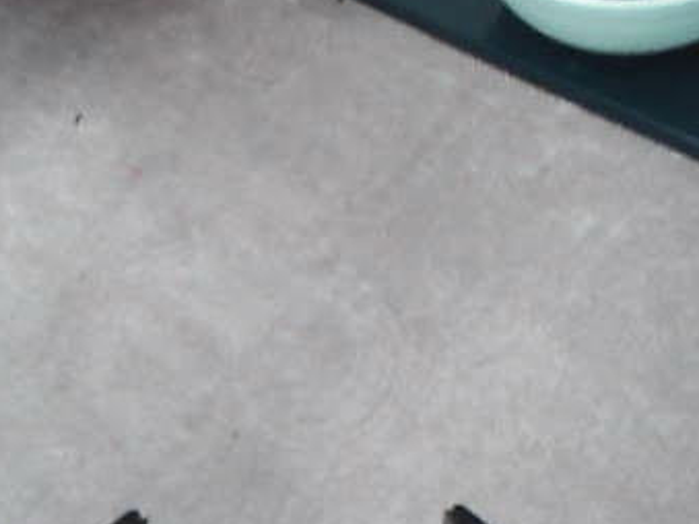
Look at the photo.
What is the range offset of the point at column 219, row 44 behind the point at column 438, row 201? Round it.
6 cm
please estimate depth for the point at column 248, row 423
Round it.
32 cm
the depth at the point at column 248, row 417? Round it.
32 cm
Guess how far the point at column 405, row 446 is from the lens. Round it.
30 cm
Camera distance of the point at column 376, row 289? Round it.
33 cm
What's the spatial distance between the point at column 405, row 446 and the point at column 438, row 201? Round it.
9 cm
